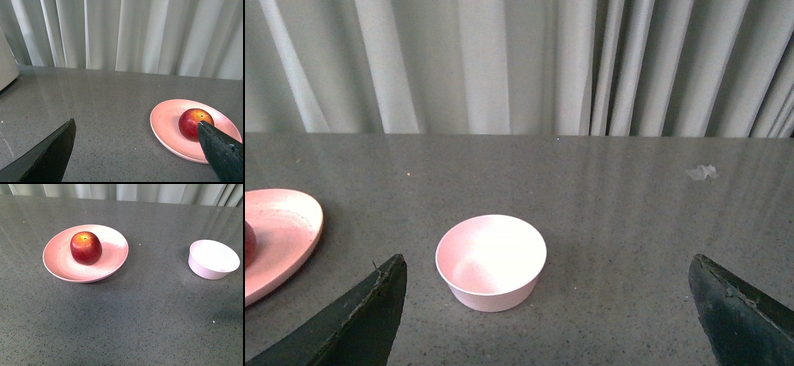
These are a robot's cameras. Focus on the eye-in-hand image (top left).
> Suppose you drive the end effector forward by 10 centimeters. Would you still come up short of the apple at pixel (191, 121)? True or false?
True
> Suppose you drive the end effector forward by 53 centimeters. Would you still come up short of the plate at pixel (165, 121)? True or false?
False
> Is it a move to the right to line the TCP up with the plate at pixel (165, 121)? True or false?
True
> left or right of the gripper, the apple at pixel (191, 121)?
Right
